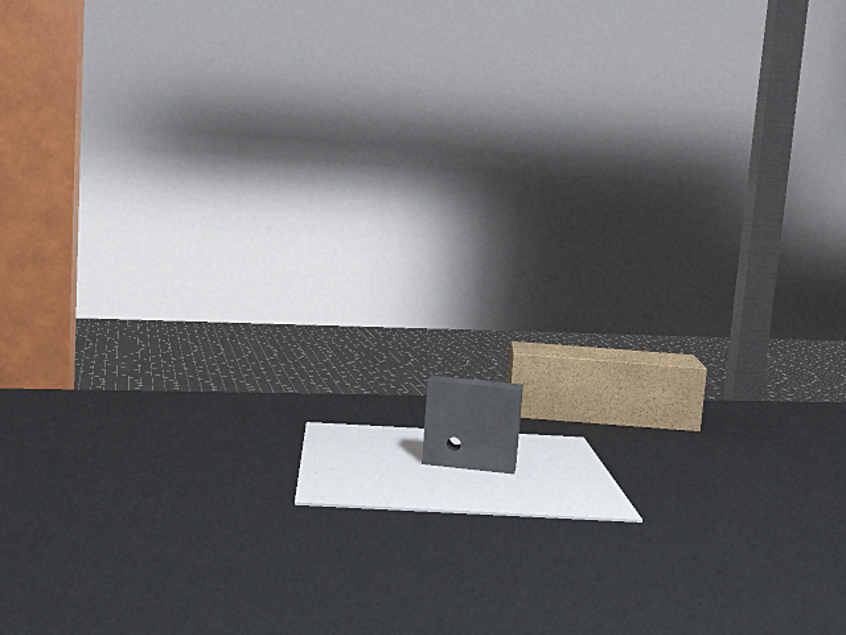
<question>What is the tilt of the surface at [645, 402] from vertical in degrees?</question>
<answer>0</answer>
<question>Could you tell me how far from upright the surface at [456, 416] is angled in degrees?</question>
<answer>0</answer>
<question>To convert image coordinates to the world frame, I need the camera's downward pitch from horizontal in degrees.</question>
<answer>9</answer>
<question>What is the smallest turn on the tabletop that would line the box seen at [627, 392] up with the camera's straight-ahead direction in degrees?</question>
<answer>89</answer>
